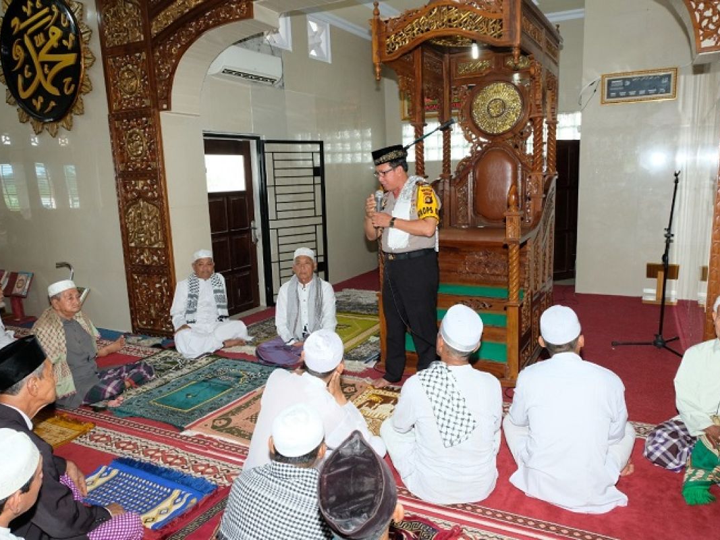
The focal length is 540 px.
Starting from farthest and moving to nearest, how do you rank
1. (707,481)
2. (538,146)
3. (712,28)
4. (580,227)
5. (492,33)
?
(580,227), (538,146), (492,33), (712,28), (707,481)

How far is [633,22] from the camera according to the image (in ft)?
19.6

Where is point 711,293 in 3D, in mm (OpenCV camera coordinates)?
(2055, 140, 3160)

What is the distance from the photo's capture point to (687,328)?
483cm

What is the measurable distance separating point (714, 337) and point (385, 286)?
2038mm

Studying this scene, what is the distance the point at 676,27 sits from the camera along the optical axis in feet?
19.0

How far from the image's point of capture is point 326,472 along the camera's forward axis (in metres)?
1.20

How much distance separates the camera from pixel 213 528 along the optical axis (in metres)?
2.39

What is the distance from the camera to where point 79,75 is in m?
5.31

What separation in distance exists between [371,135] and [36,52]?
4.62 meters

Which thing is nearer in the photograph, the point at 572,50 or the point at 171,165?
the point at 171,165

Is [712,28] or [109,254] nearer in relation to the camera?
[712,28]

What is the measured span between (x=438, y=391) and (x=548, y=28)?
3644mm

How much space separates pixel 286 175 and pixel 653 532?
5.63 meters

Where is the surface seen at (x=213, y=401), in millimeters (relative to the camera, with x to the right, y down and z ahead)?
(-1000, 901, 3731)

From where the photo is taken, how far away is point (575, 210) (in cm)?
738

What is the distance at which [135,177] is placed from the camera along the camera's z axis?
5241 mm

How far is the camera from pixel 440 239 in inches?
174

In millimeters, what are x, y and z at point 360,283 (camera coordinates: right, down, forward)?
(10, 191, 7922)

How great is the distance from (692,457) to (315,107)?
610cm

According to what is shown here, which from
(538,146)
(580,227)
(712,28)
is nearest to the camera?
(712,28)

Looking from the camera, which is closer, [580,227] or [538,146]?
[538,146]

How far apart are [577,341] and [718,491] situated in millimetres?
1078
